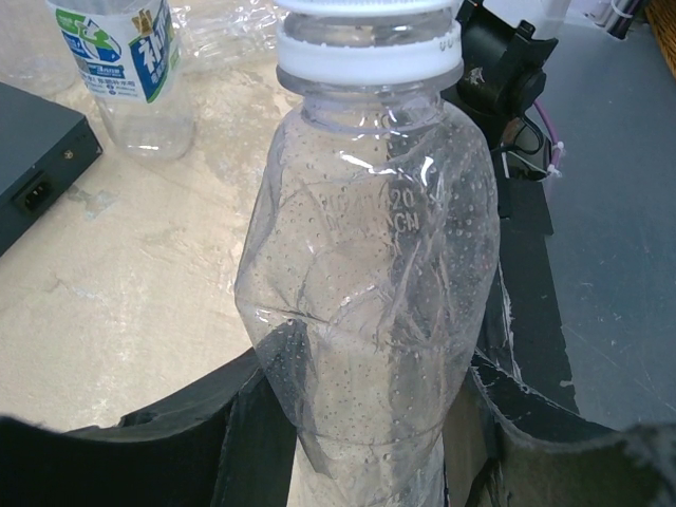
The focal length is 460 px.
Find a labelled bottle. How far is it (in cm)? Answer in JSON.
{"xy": [117, 31], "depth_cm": 30.0}
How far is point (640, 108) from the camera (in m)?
0.582
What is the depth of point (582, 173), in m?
0.501
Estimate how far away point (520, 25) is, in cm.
34.4
